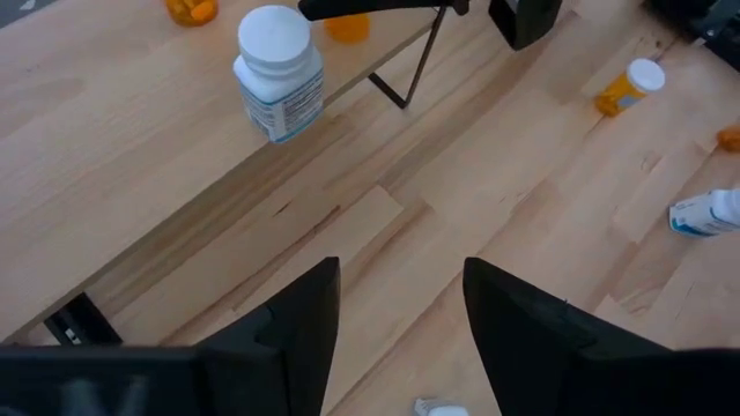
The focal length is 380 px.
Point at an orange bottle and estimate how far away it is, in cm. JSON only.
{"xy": [348, 28], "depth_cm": 29.3}
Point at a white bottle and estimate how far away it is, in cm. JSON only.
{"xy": [279, 65], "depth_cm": 20.0}
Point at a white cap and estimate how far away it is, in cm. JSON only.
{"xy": [645, 75], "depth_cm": 44.6}
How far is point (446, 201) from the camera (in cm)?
43.6
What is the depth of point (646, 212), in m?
0.466
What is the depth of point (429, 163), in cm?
44.8
